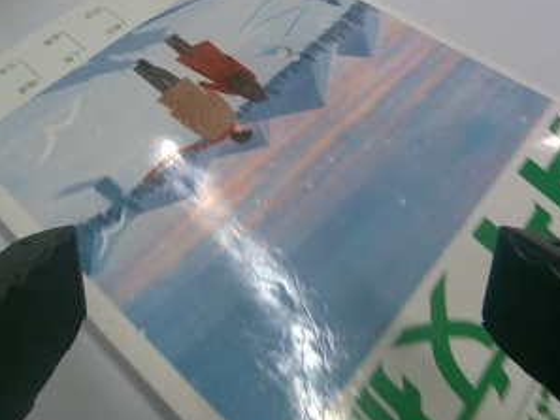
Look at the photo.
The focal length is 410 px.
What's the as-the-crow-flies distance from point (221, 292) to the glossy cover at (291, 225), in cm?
Roughly 3.3 centimetres in a straight line.
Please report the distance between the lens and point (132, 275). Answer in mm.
Around 126 millimetres.
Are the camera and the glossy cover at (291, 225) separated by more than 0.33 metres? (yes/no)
no
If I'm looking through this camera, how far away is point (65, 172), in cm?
Roughly 14.2 centimetres.
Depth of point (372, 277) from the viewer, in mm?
132 millimetres, roughly.
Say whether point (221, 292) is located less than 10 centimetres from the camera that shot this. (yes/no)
no
